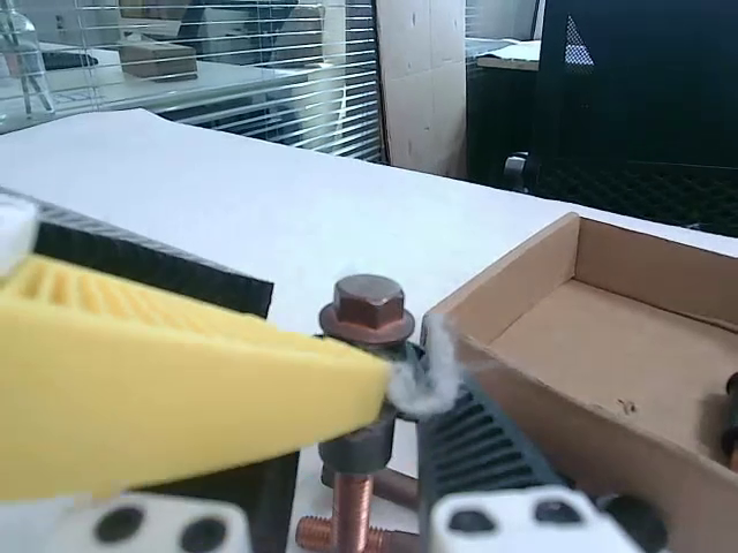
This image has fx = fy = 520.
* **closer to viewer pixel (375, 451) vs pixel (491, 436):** pixel (491, 436)
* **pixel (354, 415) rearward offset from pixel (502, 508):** 0.9 in
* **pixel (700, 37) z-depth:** 23.2 in
